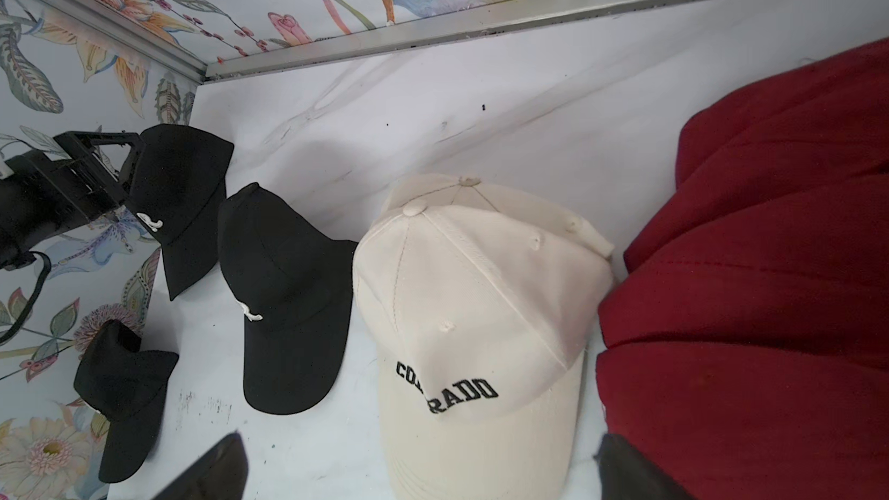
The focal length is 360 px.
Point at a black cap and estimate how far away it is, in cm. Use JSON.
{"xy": [284, 265], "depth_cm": 31.9}
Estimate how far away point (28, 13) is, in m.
0.480
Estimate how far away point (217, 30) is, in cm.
52.7
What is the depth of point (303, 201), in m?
0.429
